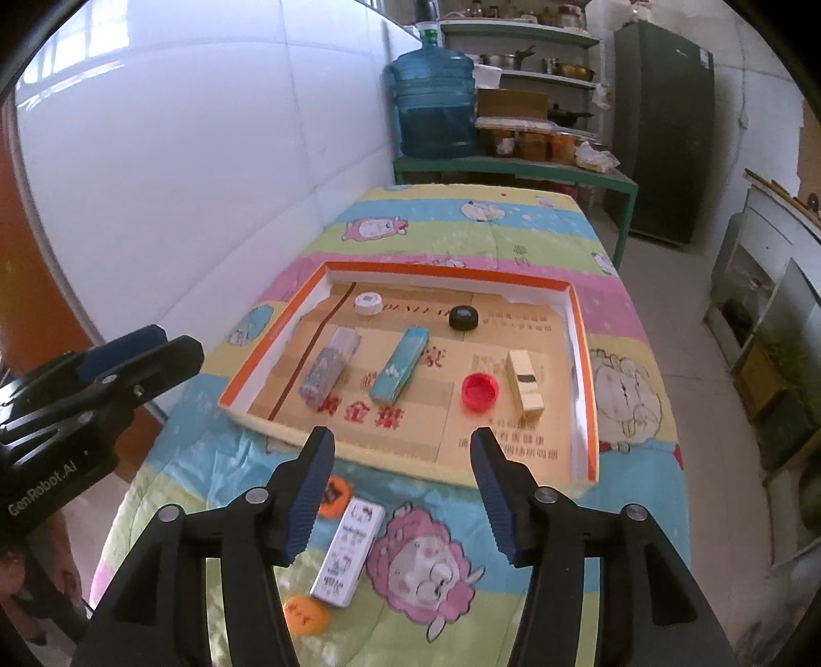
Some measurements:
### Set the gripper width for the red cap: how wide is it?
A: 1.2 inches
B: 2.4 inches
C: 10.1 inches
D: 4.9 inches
A: 1.2 inches

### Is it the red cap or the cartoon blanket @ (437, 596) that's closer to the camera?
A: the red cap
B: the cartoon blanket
B: the cartoon blanket

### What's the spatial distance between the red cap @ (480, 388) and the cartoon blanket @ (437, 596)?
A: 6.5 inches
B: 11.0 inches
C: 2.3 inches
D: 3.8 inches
A: 6.5 inches

